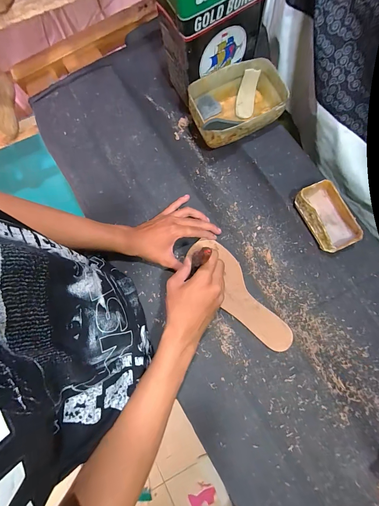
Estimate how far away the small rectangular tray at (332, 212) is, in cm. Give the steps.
Opposite edges: (308, 185), (346, 247)
Real span ≈ 13.6 cm
Apparent span = √((346 − 308)² + (247 − 185)²) = 73 px
Focal length ≈ 250 px
Distance = focal length × real span ÷ apparent span = 250 × 13.6 ÷ 73 = 46.6 cm
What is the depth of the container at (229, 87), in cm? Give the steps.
Opposite edges: (194, 122), (281, 79)
Real span ≈ 19.7 cm
Apparent span = √((281 − 194)² + (122 − 79)²) = 97 px
Distance = focal length × real span ÷ apparent span = 250 × 19.7 ÷ 97 = 50.8 cm
